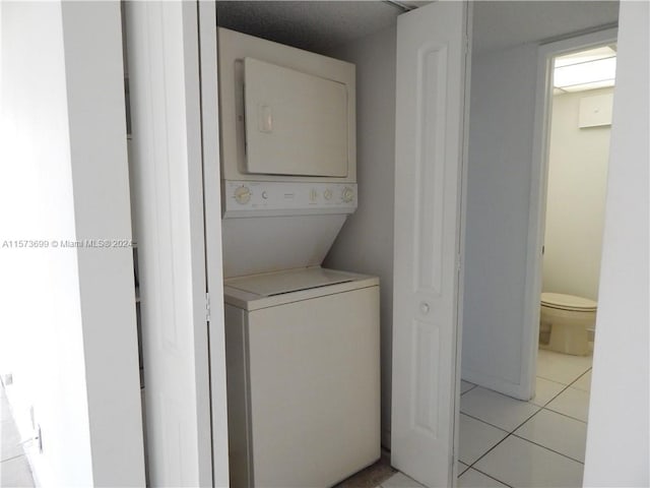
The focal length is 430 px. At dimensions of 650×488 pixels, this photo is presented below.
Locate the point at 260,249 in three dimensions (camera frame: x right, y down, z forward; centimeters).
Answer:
(-30, 3, 201)

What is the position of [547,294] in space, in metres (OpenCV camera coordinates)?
(2.00, 0.45, 3.84)

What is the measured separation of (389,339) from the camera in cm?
220

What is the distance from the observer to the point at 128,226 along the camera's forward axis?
122cm

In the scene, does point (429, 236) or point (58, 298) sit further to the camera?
point (429, 236)

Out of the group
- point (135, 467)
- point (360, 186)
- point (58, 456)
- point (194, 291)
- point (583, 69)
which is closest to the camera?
point (194, 291)

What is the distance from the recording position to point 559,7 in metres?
2.07

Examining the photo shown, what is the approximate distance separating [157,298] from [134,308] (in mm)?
69

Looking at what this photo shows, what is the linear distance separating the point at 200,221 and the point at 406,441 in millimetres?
1579

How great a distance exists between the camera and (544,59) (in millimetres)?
2547

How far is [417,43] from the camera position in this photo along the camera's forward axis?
1.82 metres

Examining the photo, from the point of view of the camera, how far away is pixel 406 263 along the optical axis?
195 centimetres

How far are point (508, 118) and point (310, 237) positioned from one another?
62.1 inches

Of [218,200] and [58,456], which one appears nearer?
[218,200]

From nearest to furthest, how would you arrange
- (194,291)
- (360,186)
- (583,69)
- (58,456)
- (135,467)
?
(194,291) < (135,467) < (58,456) < (360,186) < (583,69)

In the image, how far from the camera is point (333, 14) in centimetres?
187

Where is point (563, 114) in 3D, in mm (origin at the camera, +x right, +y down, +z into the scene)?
(2217, -1205, 3984)

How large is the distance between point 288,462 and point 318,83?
1645 millimetres

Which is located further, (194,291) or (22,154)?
(22,154)

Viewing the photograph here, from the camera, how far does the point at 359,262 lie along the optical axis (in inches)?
90.8

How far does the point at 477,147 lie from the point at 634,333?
106 inches

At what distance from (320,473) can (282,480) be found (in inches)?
8.0

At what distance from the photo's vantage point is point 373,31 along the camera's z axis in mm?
2074
